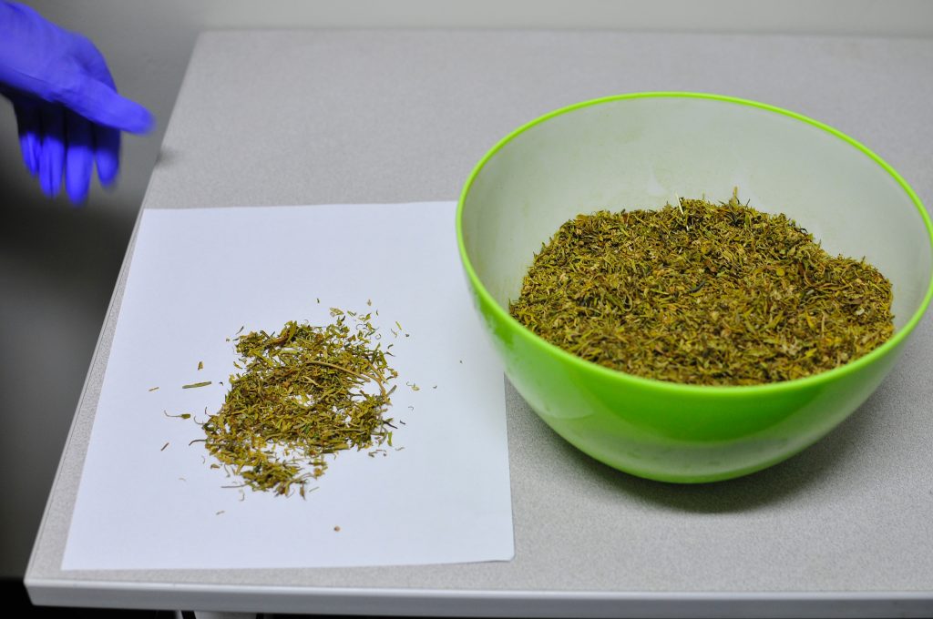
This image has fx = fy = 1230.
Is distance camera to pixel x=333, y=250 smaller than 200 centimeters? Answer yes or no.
Yes.

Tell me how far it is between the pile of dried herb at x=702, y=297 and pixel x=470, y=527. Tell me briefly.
Looks like 16.1 centimeters.

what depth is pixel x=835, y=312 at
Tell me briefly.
Depth: 60.2 centimeters.

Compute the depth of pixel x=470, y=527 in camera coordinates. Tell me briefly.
Approximately 59.3 centimeters.

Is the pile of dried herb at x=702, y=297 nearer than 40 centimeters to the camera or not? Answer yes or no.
No.

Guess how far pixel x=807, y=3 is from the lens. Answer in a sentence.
It's about 90.3 centimeters away.

